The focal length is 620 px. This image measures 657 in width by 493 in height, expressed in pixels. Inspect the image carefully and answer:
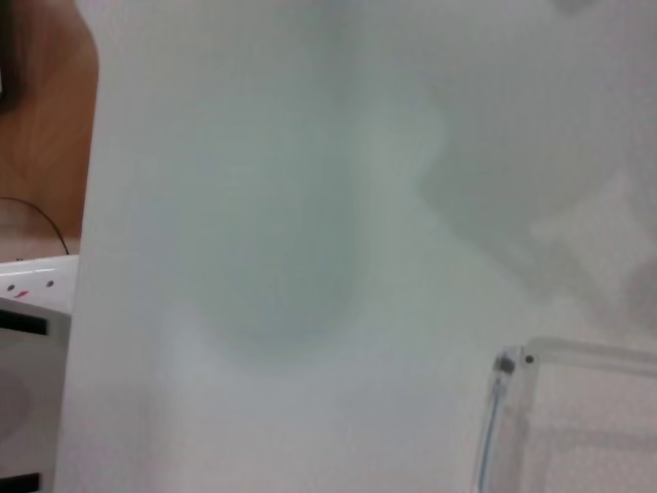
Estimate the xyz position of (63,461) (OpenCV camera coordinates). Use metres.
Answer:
(-0.108, 0.084, 0.248)

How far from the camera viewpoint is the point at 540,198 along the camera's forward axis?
0.239 metres

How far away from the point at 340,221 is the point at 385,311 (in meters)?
0.041

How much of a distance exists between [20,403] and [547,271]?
0.530 m

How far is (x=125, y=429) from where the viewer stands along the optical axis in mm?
247

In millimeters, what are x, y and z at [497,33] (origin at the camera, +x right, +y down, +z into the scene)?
(64, -85, 248)

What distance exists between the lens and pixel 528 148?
9.59 inches

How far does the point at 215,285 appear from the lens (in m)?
0.253

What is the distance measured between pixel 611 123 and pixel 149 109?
0.189 metres

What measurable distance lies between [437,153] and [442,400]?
0.096m

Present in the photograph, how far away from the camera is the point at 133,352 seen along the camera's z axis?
25.3 cm

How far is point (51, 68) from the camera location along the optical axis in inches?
53.17

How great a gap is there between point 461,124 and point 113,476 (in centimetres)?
19.4

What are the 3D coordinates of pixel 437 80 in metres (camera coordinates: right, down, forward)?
(0.041, -0.068, 0.252)

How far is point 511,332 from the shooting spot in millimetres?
231

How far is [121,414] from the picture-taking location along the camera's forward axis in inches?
9.78

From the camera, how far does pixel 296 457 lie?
235 millimetres

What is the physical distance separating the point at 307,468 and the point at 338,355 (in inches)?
1.69
